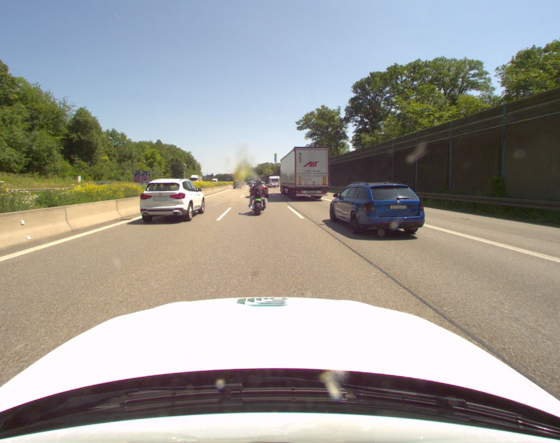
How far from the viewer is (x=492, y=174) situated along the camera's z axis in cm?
1602

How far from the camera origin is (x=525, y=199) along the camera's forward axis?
13846 mm

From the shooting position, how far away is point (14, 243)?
7151 mm

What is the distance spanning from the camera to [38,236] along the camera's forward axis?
794 centimetres

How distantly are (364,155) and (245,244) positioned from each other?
2904cm

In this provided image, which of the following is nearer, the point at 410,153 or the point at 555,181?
the point at 555,181

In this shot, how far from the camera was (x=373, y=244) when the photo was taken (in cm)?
768

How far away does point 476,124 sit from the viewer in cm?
1696

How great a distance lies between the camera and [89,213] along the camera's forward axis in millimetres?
10652

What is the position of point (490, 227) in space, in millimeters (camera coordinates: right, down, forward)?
(6587, 108, 10413)

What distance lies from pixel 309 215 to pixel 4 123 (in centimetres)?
5028

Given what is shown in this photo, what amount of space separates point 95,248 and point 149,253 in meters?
1.58

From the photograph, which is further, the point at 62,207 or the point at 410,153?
the point at 410,153

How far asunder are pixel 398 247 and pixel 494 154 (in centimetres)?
1212

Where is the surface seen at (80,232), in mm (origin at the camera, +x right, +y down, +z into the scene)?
(-6342, 340, 9469)

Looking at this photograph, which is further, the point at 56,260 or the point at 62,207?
the point at 62,207

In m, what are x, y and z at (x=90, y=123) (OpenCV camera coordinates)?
(-37.99, -19.12, 57.39)

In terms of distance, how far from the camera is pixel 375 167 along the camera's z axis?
30.9 m

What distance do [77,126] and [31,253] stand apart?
63335 millimetres

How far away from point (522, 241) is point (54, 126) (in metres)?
67.6

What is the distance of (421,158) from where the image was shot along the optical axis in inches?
884

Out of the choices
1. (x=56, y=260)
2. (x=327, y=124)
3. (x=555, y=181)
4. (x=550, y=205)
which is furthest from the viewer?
(x=327, y=124)

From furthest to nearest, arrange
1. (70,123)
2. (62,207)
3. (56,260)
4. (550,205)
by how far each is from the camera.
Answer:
(70,123) > (550,205) > (62,207) > (56,260)
